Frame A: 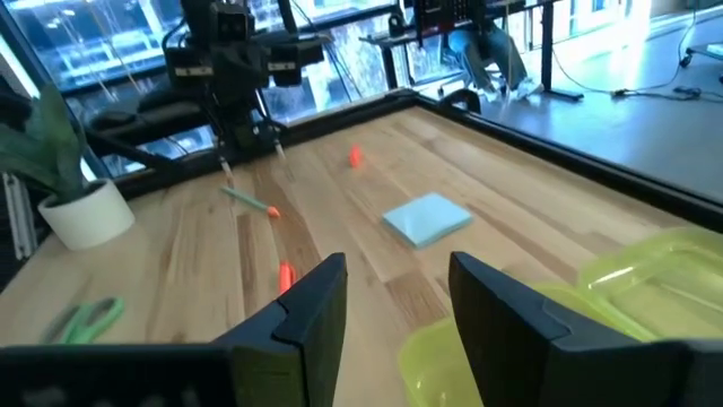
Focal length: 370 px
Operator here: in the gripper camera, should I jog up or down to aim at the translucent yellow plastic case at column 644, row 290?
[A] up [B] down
B
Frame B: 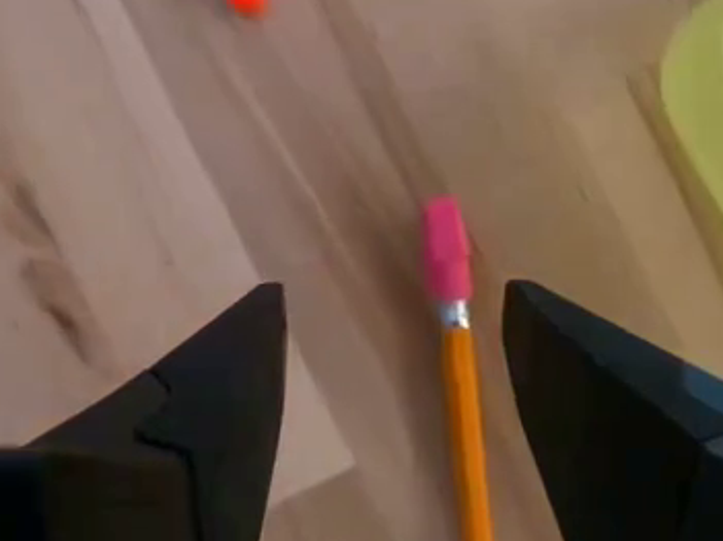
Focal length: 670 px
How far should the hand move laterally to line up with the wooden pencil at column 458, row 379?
1.8 centimeters right
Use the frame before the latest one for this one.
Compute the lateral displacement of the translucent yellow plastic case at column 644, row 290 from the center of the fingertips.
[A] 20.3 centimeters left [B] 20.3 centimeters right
B
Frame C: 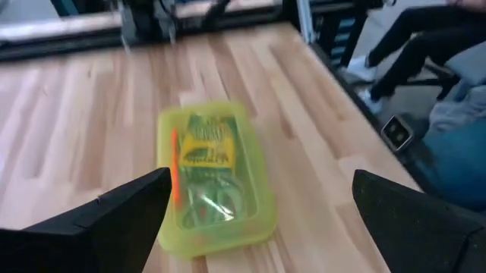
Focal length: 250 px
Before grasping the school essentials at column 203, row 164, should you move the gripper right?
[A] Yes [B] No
B
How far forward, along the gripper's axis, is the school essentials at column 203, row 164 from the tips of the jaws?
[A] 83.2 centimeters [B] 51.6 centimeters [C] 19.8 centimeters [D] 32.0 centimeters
C
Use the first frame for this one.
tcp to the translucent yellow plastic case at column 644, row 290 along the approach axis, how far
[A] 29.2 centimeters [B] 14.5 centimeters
B
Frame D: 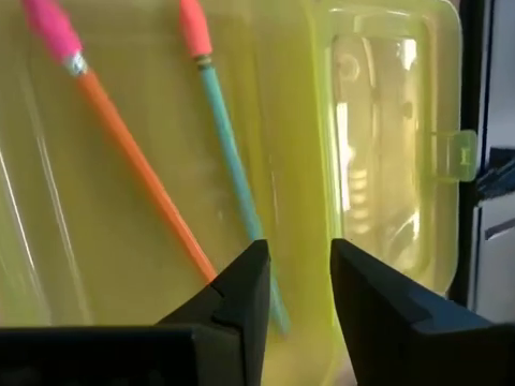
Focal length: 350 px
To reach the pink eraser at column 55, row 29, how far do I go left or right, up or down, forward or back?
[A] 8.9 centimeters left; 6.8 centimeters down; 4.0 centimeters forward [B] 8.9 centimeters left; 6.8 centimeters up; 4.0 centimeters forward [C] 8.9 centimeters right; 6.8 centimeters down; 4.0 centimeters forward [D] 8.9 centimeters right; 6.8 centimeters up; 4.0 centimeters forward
B
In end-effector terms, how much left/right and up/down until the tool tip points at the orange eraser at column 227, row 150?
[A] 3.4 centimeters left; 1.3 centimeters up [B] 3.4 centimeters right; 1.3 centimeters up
A
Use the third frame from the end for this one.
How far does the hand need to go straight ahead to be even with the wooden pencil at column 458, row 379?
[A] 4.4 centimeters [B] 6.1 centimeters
A
